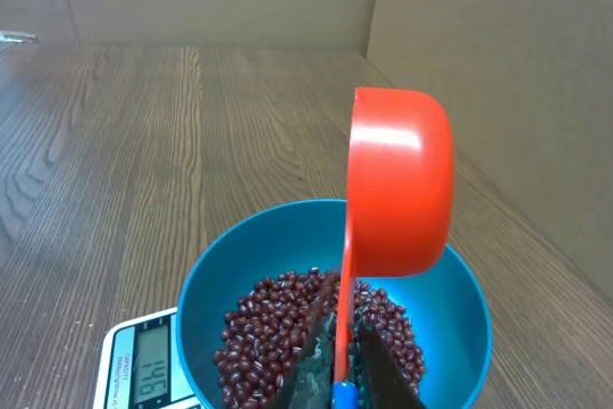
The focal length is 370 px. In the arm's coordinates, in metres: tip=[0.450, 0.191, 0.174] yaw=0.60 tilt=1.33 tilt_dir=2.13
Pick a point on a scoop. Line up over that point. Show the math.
Scoop: at (399, 181)
Going straight down, the gripper lands: below the image
Gap right in the image: about 0.005 m
Gap up in the image: about 0.023 m
Image right, in the arm's axes = (cos(yaw), sin(yaw)) = (cos(0.60), sin(0.60)) = (0.825, 0.565)
Image up, in the arm's axes = (-sin(yaw), cos(yaw)) = (-0.565, 0.825)
Move = gap right * image right + gap up * image up = 0.005 * (0.825, 0.565) + 0.023 * (-0.565, 0.825) = (-0.009, 0.022) m
New position = tip + move = (0.450, 0.191) + (-0.009, 0.022) = (0.441, 0.213) m
Length of the move = sqrt((-0.009)^2 + 0.022^2) = 0.024 m
Lined up to begin with (within 0.02 m)? 0.024 >= 0.02, so no
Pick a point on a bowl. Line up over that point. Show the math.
Bowl: at (465, 307)
Going straight down, the gripper lands: below the image
Gap right in the image: about 0.082 m
Gap up in the image: about 0.083 m
Image right, in the arm's axes = (cos(yaw), sin(yaw)) = (cos(0.60), sin(0.60)) = (0.825, 0.565)
Image up, in the arm's axes = (-sin(yaw), cos(yaw)) = (-0.565, 0.825)
Move = gap right * image right + gap up * image up = 0.082 * (0.825, 0.565) + 0.083 * (-0.565, 0.825) = (0.021, 0.115) m
New position = tip + move = (0.450, 0.191) + (0.021, 0.115) = (0.471, 0.306) m
Length of the move = sqrt(0.021^2 + 0.115^2) = 0.117 m
Lined up to begin with (within 0.02 m)? 0.117 >= 0.02, so no
